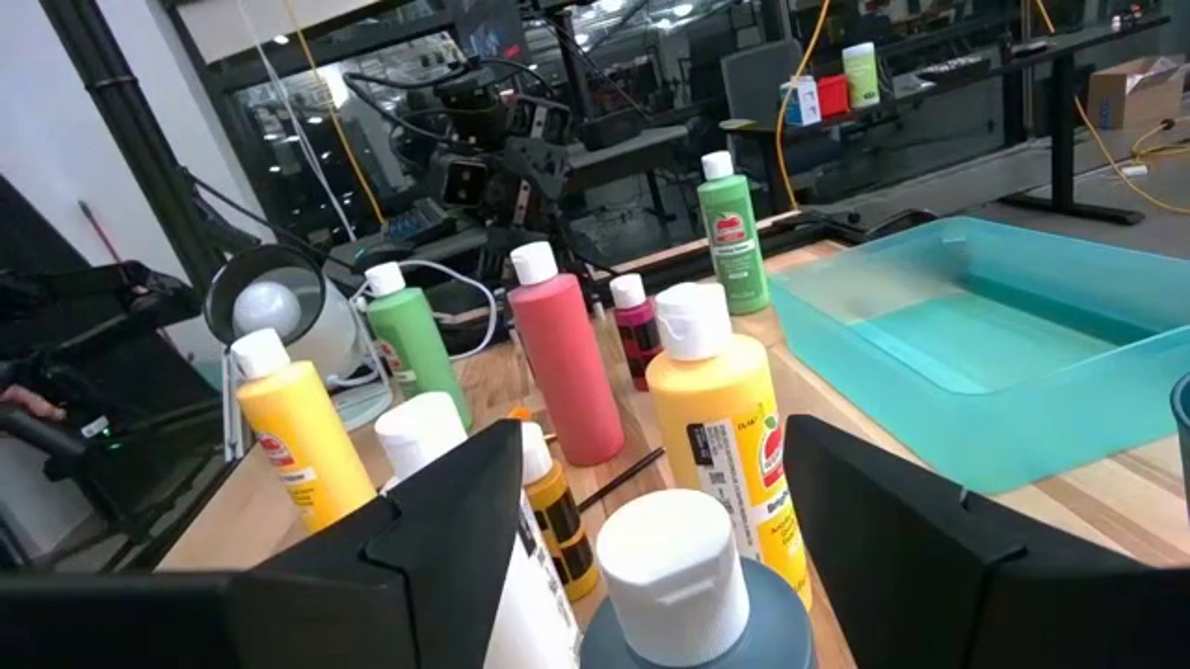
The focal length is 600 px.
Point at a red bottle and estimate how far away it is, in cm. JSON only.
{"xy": [634, 305], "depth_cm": 50.1}
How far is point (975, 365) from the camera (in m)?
0.43
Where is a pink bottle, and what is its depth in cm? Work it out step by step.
Pixel: (555, 331)
Edges: (528, 246), (597, 462)
Apparent size = √((597 - 528)² + (462 - 246)²) = 227 px
Physical size ≈ 16.4 cm
Depth = focal length · physical size / apparent size = 600 · 16.4 / 227 = 43.3 cm
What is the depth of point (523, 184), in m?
0.58
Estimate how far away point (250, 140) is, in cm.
361.8
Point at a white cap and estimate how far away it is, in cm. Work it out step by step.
Pixel: (666, 554)
Edges: (608, 595), (738, 564)
Apparent size = √((738 - 608)² + (595 - 564)²) = 134 px
Physical size ≈ 2.8 cm
Depth = focal length · physical size / apparent size = 600 · 2.8 / 134 = 12.5 cm
